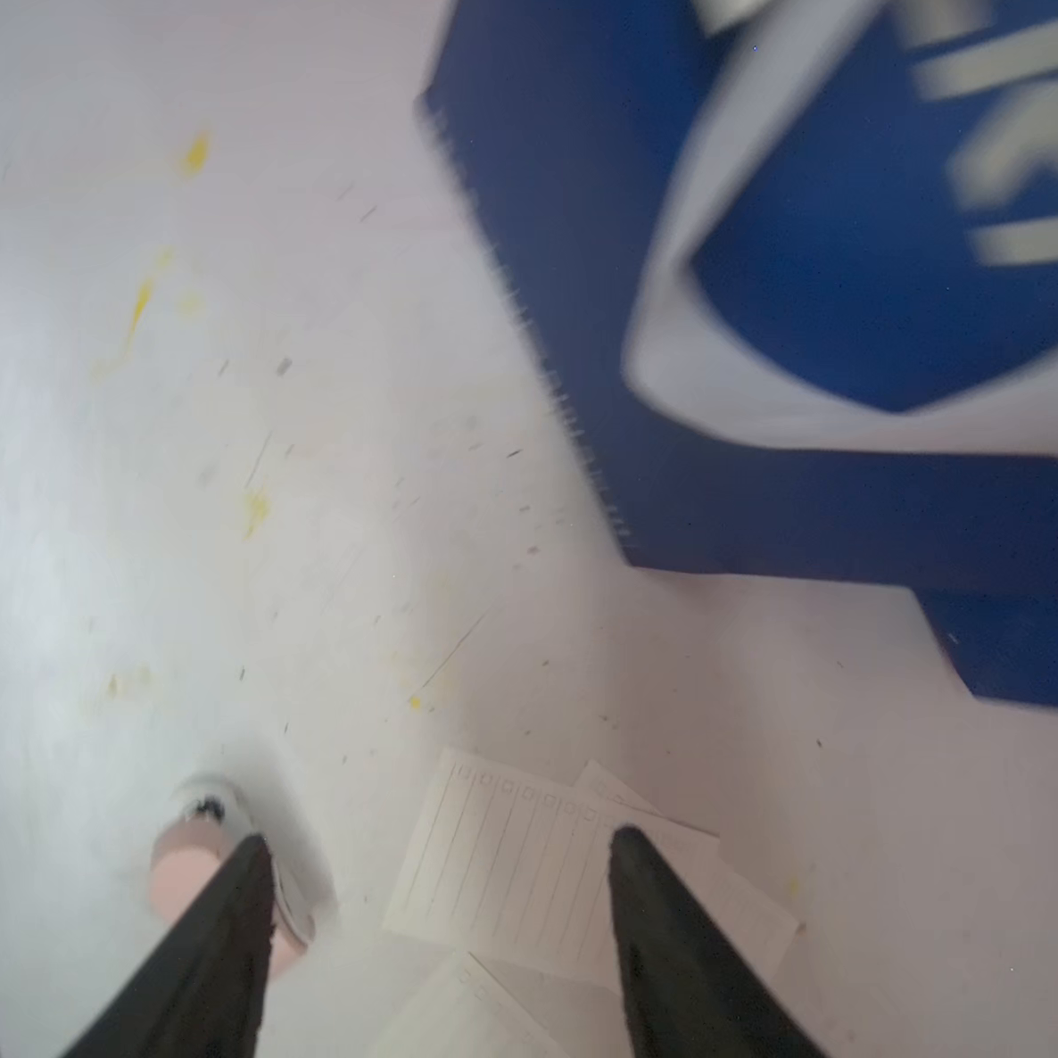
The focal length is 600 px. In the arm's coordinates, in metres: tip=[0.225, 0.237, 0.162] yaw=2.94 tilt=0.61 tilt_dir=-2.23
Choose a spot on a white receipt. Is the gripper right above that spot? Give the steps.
White receipt: at (504, 873)
Where the gripper would land: (343, 689)
Offset right in the image ~ 0.068 m
Offset up in the image ~ -0.074 m
Image right, in the arm's axes = (cos(yaw), sin(yaw)) = (cos(2.94), sin(2.94)) = (-0.980, 0.200)
Image up, in the arm's axes = (-sin(yaw), cos(yaw)) = (-0.200, -0.980)
Move = offset right * image right + offset up * image up = 0.068 * (-0.980, 0.200) + (-0.074) * (-0.200, -0.980) = (-0.052, 0.086) m
New position = tip + move = (0.225, 0.237) + (-0.052, 0.086) = (0.173, 0.323) m
Length of the move = sqrt((-0.052)**2 + 0.086**2) = 0.100 m
Lined up (within 0.02 m)? 0.100 >= 0.02, so no
